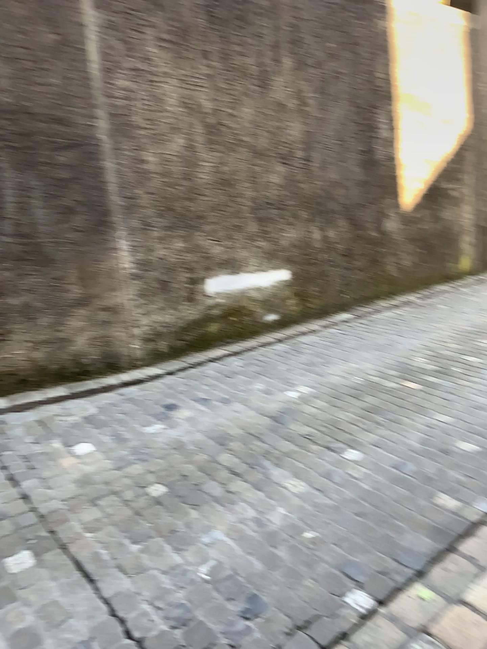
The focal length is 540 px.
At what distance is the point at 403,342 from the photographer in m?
4.36

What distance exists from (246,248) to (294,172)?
845 mm

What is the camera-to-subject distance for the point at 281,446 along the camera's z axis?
2.71 m

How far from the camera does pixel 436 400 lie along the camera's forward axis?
3.27 m

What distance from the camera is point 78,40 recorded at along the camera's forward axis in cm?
311

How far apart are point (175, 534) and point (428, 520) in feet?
3.31

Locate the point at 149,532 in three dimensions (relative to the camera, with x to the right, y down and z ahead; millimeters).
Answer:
(-362, 801, 2061)

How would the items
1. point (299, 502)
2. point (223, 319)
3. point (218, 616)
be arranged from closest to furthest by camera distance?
1. point (218, 616)
2. point (299, 502)
3. point (223, 319)

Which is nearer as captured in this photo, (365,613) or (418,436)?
(365,613)

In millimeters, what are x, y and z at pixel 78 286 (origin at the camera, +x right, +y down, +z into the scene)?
(-1017, -221, 3311)

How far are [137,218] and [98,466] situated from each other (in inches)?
65.9

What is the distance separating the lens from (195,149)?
3.76m

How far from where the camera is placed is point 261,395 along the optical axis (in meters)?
3.32

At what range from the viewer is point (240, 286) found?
420 cm

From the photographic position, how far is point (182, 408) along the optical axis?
3.11 metres

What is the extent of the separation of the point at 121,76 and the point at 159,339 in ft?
5.54

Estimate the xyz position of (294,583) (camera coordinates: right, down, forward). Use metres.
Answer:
(0.17, 0.88, 1.83)

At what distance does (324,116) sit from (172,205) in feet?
6.20

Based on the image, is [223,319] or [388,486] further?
[223,319]

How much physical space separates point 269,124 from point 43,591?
358 cm

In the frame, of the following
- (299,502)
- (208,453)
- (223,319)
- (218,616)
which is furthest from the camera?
(223,319)

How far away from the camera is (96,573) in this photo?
6.09 ft

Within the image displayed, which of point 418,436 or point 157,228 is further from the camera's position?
point 157,228
